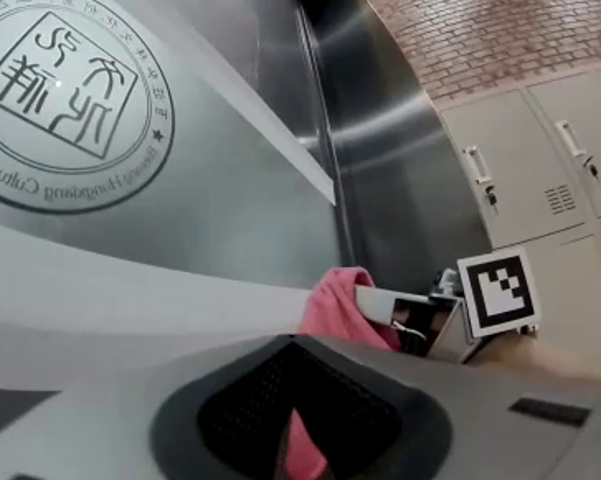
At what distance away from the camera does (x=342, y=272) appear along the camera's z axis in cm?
25.6

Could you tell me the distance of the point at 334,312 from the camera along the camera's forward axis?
23.0 centimetres

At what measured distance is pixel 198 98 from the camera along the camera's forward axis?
14.6 cm

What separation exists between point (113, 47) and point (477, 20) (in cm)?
184.0

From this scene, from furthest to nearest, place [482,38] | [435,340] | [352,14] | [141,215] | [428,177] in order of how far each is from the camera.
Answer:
1. [482,38]
2. [352,14]
3. [428,177]
4. [435,340]
5. [141,215]

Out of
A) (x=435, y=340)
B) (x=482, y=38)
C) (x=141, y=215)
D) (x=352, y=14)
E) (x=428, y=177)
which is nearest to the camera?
(x=141, y=215)

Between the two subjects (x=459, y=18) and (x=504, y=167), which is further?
(x=459, y=18)

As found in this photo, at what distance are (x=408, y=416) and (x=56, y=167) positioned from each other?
0.138 meters

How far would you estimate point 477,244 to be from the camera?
0.387 metres

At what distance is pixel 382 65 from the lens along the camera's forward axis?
530 mm

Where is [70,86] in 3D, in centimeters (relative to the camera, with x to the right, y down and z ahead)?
(-9.7, -6.4, 6.8)

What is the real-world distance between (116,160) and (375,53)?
2.307 feet

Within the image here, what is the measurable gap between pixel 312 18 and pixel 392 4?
118.1 centimetres

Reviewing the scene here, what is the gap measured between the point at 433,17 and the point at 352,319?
1836 millimetres

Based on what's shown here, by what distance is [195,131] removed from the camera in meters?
0.141

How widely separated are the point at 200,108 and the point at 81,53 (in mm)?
82

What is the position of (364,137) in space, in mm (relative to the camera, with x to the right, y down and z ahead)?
(140, -219, 506)

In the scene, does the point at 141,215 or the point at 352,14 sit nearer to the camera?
the point at 141,215

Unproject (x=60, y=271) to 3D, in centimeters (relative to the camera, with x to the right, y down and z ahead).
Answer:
(-8.3, 1.3, 6.5)

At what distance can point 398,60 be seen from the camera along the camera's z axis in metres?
0.515

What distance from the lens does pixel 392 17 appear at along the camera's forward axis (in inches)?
47.91

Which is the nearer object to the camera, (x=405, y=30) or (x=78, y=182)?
(x=78, y=182)

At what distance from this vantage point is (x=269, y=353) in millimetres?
97
